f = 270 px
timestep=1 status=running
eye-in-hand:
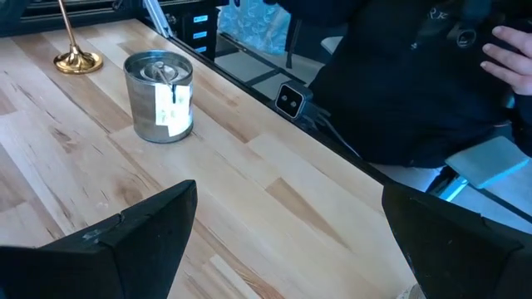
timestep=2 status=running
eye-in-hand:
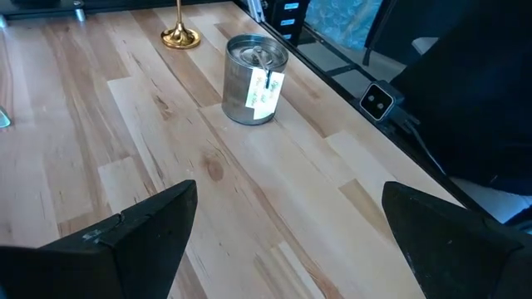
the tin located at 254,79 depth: 12.2 inches
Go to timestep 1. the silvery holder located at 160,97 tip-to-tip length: 4.5 inches
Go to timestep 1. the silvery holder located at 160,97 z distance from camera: 11.8 inches
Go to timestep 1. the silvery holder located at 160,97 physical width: 2.9 inches
